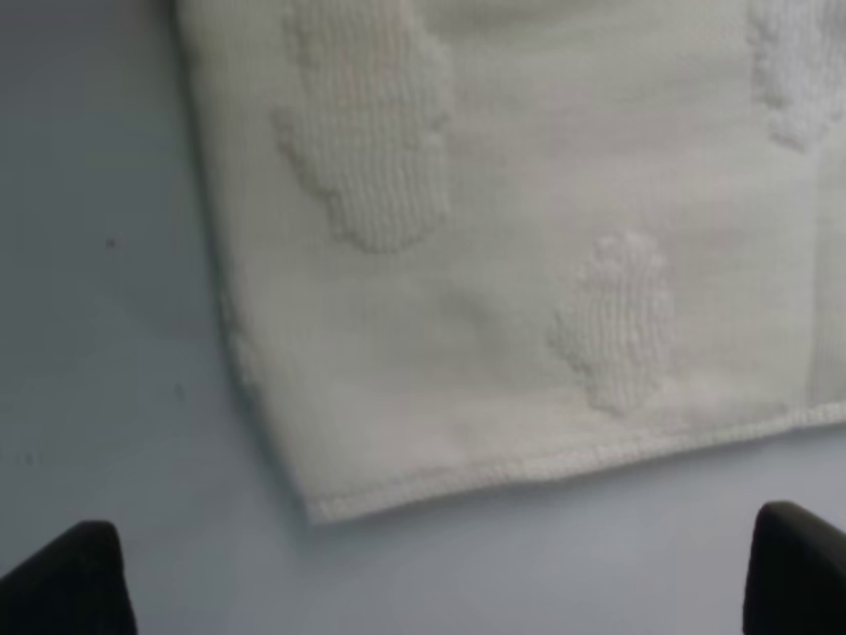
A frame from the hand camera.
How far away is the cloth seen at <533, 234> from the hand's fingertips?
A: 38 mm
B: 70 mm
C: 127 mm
B
